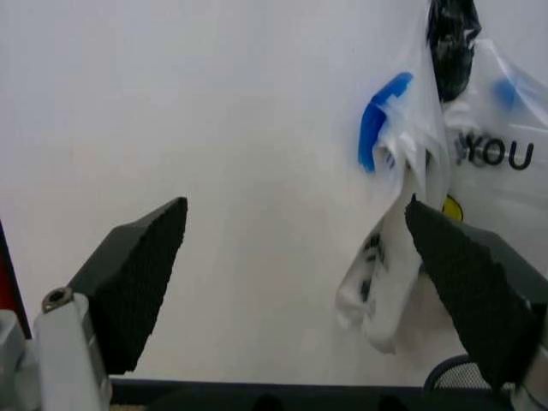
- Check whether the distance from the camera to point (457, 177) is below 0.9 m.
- yep
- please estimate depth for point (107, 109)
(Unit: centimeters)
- 47.5 cm or so.
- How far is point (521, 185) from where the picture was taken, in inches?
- 16.7 in or so.
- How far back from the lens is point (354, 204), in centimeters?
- 49.8 cm.
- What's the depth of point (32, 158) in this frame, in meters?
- Point (32, 158) sits about 0.500 m away.
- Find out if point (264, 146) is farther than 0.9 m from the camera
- nope
